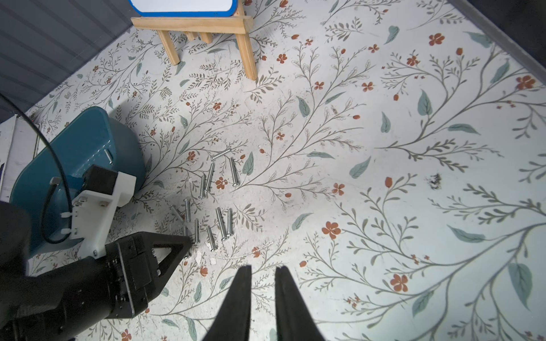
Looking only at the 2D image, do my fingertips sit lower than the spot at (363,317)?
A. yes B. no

B

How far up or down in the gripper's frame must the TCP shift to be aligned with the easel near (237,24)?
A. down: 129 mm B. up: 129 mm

B

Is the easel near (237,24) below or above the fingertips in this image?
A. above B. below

A

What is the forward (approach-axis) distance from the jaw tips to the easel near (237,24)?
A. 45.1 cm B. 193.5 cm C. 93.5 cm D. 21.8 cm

D

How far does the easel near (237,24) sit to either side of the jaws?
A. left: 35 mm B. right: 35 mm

A

